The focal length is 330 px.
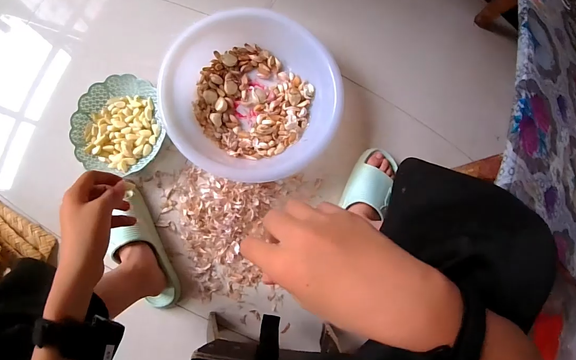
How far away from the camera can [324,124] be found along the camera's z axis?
1.981ft

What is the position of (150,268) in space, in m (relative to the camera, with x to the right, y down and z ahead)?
(-0.242, 0.158, 0.523)

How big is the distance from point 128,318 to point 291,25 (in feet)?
2.20

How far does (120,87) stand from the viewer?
0.58 metres

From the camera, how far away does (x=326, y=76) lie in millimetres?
601

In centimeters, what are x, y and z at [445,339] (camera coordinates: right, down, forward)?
(9.6, 9.1, 15.8)

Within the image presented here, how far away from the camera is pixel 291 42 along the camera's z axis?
59.3cm

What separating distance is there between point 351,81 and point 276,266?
0.57m

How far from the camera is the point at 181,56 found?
0.55 m

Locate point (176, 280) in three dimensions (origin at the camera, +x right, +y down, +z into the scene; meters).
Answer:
(-0.214, 0.196, 0.583)

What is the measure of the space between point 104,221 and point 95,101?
444mm

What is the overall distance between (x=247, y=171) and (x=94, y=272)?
1.322 ft

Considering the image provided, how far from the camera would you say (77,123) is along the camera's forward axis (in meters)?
0.55

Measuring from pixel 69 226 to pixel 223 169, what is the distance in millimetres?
377

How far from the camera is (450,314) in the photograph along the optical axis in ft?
0.53

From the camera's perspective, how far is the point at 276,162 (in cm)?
61.9

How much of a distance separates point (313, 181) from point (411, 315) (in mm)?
505

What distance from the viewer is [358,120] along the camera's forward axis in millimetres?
675
